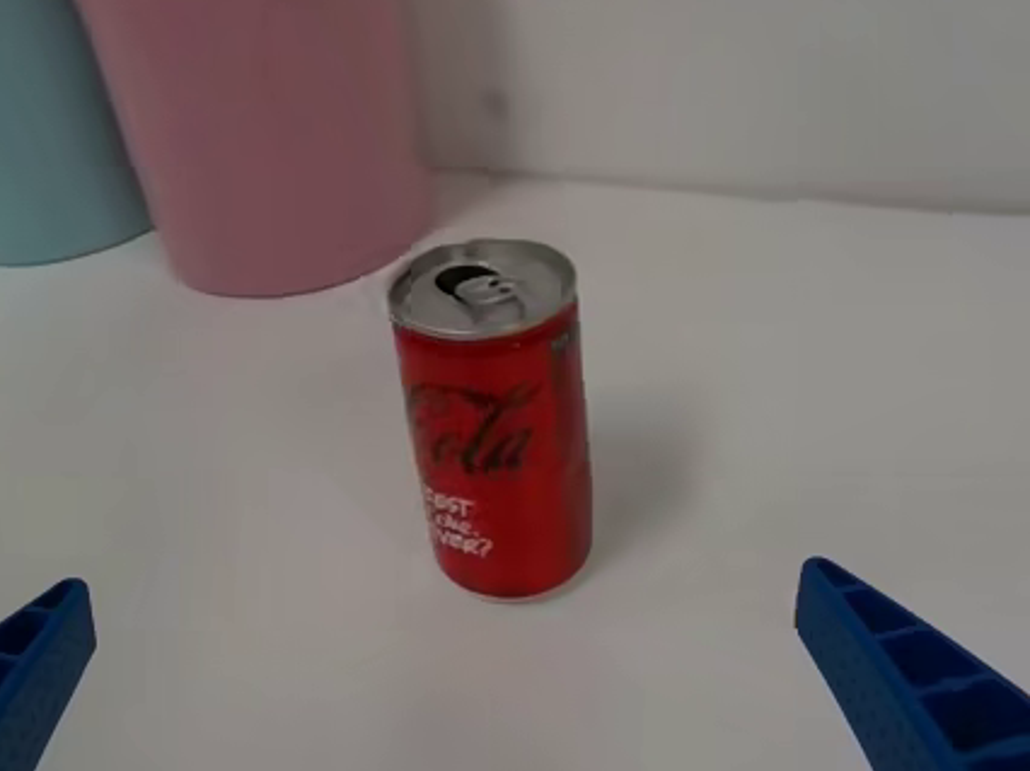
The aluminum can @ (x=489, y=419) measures 2.0 inches across.
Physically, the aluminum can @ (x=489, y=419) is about 4.3 inches in length.
